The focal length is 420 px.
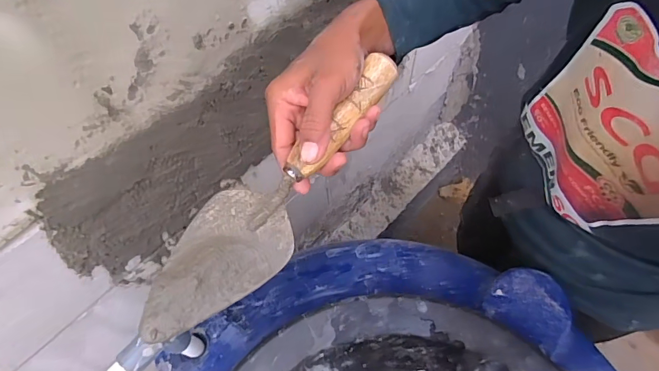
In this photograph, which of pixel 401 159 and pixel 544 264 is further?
pixel 401 159

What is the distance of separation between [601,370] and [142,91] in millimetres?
603

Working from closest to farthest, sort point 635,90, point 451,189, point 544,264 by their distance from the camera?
1. point 635,90
2. point 544,264
3. point 451,189

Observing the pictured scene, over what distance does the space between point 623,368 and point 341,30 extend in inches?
61.08

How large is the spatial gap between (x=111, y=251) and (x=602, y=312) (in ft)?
2.021

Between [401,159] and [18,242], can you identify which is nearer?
[18,242]

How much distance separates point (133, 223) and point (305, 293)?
9.36 inches

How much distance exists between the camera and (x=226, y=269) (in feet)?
1.218

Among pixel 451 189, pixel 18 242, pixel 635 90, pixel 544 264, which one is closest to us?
pixel 635 90

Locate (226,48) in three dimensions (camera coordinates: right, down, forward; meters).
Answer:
(-0.118, -0.156, 0.484)

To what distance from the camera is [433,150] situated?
53.60 inches

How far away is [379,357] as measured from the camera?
16.51 inches

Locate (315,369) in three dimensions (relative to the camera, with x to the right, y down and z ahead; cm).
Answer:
(-1.3, 16.8, 38.7)

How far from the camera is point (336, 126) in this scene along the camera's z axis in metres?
0.361

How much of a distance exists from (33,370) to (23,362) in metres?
0.037

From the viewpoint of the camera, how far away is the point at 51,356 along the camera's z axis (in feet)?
1.937

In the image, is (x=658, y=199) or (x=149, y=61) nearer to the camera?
(x=658, y=199)

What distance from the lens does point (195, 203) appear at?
0.618 metres

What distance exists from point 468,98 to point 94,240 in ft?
3.546

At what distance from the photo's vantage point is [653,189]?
0.291 meters

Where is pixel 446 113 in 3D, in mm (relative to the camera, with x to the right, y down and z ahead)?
(367, -226, 1330)

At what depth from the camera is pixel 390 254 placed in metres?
0.562

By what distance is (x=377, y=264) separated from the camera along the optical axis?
1.807 feet
